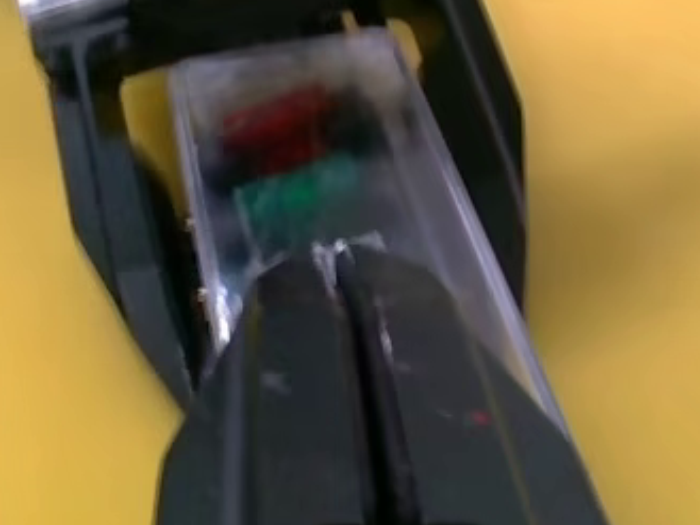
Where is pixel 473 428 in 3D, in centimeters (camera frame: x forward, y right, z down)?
(6.6, 0.9, 1.2)

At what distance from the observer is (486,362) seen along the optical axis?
7.2 cm

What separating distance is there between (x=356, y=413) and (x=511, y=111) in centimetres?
9.6

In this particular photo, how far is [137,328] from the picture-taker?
0.445 ft

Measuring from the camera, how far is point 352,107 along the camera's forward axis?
0.130 metres

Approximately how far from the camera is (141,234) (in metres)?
0.140

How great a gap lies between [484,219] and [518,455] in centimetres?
8.3

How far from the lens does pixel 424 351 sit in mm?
72

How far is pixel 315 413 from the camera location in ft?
0.211

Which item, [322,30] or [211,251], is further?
[322,30]

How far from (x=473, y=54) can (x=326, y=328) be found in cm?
9.2

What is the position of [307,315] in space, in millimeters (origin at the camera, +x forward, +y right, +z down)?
(74, -4, 5)

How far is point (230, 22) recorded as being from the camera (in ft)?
0.504

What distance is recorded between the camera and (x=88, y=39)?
0.475ft

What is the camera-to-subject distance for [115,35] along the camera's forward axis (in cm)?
14.7

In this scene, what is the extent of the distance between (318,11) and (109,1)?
0.134ft

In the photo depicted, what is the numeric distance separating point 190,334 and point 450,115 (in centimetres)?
5.9

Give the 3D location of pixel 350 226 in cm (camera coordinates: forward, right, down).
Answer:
(12.3, 0.0, -0.5)

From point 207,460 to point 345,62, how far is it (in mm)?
84
